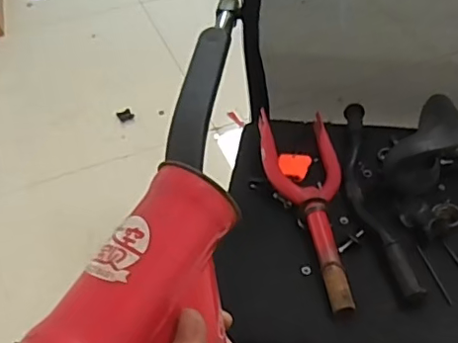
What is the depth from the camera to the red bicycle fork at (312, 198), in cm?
82.4
